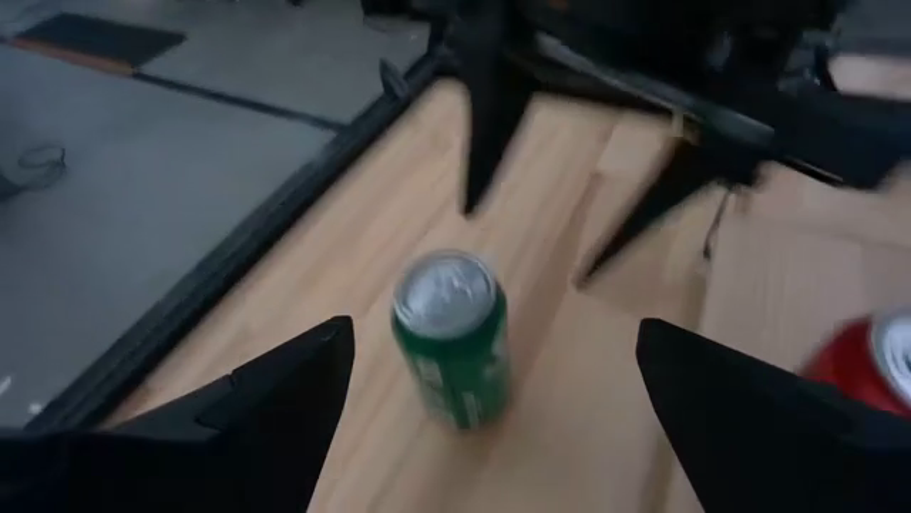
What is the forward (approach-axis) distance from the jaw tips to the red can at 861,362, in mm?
39 mm
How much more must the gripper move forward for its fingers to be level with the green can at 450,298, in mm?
123 mm
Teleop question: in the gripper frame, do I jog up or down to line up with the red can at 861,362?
Down
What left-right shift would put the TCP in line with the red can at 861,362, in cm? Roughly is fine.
Right: 13 cm
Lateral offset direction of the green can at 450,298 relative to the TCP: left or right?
Left
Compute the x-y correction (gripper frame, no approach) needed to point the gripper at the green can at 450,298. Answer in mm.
Left: 15 mm and down: 45 mm
